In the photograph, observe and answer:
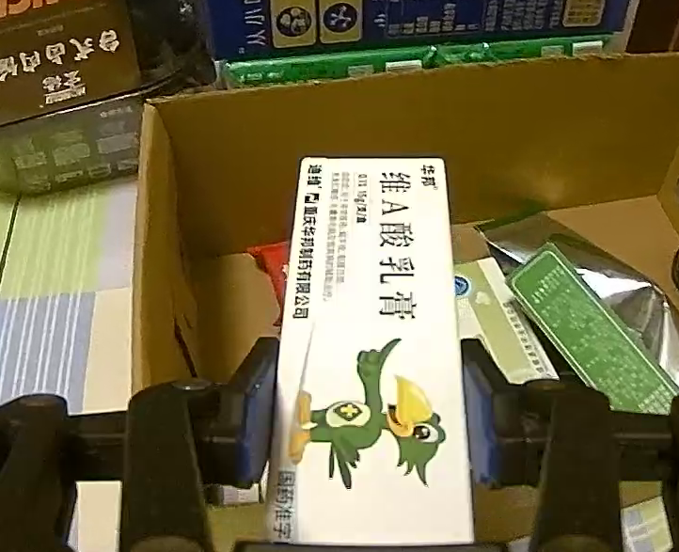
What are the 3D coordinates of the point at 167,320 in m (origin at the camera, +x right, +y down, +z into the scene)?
(-0.076, 0.021, 0.306)

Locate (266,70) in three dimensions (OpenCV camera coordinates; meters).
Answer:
(-0.046, -0.126, 0.418)

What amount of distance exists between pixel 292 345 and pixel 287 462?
1.01 inches

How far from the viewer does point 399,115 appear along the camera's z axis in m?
0.370

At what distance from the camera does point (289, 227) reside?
429mm

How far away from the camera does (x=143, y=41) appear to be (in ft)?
1.310

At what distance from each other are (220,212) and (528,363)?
7.74 inches

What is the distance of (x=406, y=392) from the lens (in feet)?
0.446

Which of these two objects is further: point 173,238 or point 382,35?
point 382,35

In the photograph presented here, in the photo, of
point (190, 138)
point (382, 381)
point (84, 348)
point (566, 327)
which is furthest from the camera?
point (84, 348)

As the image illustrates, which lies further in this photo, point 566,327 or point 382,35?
point 382,35

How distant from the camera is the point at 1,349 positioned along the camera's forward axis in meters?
0.402

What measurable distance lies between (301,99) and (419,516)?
0.888ft

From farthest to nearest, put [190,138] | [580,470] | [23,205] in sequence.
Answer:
1. [23,205]
2. [190,138]
3. [580,470]

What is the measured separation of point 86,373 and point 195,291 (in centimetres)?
8.4

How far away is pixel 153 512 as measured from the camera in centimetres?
7.2

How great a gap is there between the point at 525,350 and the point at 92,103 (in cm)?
29.2

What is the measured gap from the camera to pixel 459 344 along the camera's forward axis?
0.466ft

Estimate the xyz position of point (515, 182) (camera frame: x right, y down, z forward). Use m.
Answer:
(0.110, -0.057, 0.428)

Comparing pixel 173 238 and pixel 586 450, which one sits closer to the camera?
pixel 586 450

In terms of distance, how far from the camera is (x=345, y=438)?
0.429 feet

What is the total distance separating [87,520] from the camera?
0.339 m

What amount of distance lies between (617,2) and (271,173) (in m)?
0.251
